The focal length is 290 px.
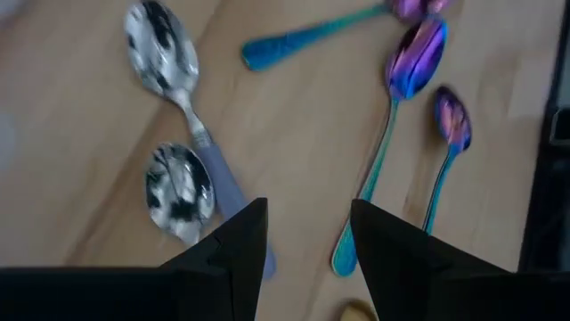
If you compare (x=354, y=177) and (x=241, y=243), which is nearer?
(x=241, y=243)

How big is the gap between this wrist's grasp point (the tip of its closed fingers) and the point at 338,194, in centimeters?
9.8

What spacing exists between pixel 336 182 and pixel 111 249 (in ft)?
0.460

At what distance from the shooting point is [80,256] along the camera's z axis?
0.457ft

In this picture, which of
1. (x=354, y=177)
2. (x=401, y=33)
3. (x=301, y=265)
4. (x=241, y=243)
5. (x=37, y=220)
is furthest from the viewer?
(x=401, y=33)

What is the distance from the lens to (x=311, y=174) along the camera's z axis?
0.644 ft

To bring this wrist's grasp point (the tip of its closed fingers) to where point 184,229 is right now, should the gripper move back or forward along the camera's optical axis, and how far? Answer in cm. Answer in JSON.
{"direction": "forward", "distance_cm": 4.6}

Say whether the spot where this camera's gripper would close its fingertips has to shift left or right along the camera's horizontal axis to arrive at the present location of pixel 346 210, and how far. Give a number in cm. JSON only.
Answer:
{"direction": "right", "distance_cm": 3.2}

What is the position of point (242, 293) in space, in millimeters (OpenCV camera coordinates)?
(-10, 31, 68)

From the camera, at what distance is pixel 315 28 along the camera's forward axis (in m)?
0.207

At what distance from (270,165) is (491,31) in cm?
28.8

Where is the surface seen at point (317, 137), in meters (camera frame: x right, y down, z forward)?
(0.021, -0.018, 0.201)

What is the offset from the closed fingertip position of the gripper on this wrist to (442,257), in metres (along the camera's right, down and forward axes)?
(0.024, 0.001, -0.047)

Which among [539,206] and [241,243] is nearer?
[241,243]

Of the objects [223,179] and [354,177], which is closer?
[223,179]

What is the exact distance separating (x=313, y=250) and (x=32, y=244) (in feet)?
0.489

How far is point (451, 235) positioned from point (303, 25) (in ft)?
0.695

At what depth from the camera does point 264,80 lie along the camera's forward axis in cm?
18.9

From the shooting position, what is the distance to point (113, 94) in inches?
5.97

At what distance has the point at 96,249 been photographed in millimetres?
142

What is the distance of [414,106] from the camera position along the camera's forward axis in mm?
243

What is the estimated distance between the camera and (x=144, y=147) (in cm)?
15.6

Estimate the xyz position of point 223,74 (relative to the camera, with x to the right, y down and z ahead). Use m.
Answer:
(-0.039, -0.055, 0.178)

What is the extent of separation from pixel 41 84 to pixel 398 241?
172 millimetres

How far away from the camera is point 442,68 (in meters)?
0.262

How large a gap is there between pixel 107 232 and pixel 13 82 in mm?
83

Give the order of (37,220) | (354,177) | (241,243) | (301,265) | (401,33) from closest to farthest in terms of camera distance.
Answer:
(241,243) < (37,220) < (301,265) < (354,177) < (401,33)
